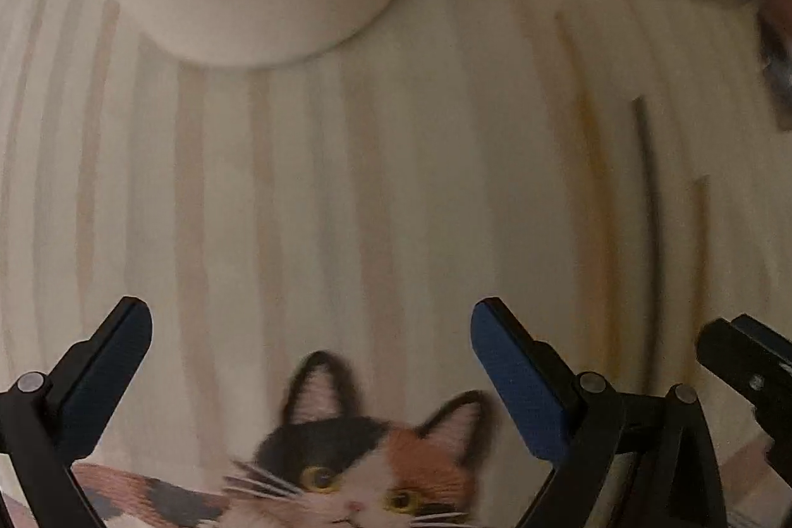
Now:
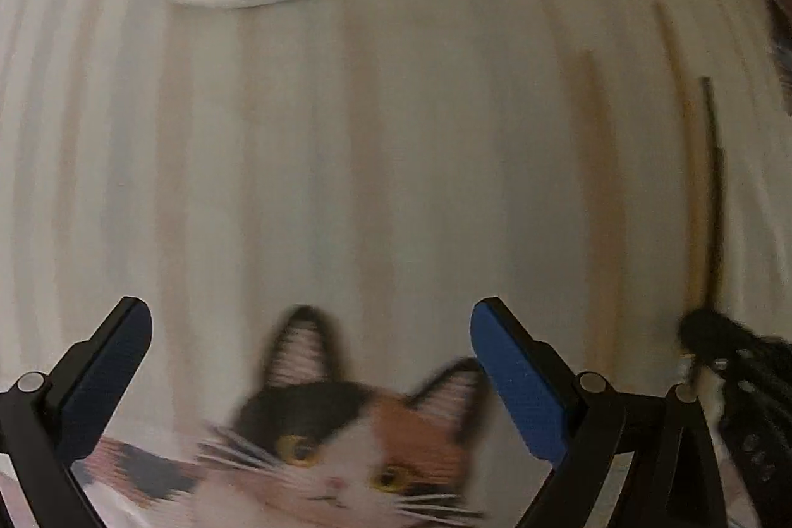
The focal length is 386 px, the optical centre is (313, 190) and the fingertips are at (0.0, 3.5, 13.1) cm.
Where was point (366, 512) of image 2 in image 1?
out of view
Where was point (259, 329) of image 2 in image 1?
[279, 374]
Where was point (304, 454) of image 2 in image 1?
[324, 482]
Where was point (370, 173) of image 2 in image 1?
[376, 229]
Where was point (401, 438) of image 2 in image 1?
[412, 464]
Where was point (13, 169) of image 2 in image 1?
[27, 216]
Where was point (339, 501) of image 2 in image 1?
[357, 523]
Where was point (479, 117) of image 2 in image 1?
[476, 169]
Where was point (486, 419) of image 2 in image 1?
[490, 444]
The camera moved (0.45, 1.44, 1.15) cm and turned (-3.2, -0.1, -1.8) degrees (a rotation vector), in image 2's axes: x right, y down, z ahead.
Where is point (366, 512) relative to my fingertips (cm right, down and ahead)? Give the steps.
In image 1: out of view, so can't triangulate
Depth by eye ≈ 12.3 cm
Right of the camera ≈ 2.3 cm
Down from the camera ≈ 14.0 cm
Offset = (right, down, depth) - fingertips = (2.3, 14.0, 12.3) - (0.0, 3.5, 13.1) = (2.3, 10.5, -0.8) cm
Between the fingers? no
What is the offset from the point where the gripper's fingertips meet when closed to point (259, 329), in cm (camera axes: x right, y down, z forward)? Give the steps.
In image 1: (279, 374)
Lens distortion: too large to triangulate
Depth by eye ≈ 14.3 cm
Right of the camera ≈ -2.1 cm
Down from the camera ≈ 5.4 cm
Offset = (right, down, depth) - fingertips = (-2.1, 5.4, 14.3) - (0.0, 3.5, 13.1) = (-2.1, 1.9, 1.2) cm
Between the fingers? no
